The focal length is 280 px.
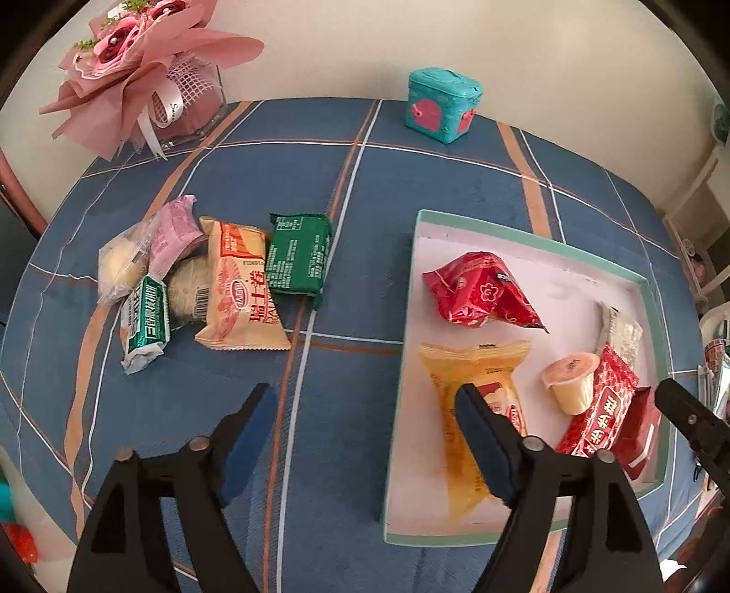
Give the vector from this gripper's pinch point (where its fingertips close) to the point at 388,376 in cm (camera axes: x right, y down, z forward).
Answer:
(1.7, 0.8, 5.6)

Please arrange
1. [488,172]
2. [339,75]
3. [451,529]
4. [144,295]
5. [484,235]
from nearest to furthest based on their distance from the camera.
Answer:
[451,529] < [144,295] < [484,235] < [488,172] < [339,75]

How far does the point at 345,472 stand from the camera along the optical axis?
159 millimetres

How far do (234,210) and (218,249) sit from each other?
0.100 meters

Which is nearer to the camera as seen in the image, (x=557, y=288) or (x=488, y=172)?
(x=557, y=288)

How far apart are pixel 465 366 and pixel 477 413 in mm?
73

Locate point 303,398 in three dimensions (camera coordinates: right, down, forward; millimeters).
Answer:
(-40, 57, 178)

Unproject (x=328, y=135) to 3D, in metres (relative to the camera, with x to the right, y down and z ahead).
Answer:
(-0.044, -0.219, 0.293)

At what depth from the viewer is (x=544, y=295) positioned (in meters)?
0.212

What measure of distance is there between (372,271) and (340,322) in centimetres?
4.9

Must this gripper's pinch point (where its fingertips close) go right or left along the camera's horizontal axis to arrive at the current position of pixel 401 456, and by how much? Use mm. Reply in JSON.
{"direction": "right", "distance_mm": 24}

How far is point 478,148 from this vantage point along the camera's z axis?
11.82 inches

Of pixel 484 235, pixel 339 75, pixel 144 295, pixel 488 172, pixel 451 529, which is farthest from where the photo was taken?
pixel 339 75

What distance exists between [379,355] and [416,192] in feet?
0.537

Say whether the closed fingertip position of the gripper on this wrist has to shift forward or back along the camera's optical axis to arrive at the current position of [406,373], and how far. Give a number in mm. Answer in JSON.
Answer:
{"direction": "forward", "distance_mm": 53}

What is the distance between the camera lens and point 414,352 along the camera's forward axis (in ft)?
0.622

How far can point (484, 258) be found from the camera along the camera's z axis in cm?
16.7

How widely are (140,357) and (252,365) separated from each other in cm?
8.9

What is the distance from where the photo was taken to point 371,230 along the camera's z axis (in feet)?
0.766

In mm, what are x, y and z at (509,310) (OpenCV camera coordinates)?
(93, -2, 161)

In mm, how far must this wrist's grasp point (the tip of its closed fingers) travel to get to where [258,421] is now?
58

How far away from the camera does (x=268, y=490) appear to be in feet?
0.495

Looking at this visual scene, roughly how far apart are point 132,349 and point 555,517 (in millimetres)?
342

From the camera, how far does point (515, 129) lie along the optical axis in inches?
13.40

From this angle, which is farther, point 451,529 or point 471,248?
point 471,248

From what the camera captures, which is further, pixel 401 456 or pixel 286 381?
pixel 286 381

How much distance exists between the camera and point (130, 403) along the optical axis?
0.165 m
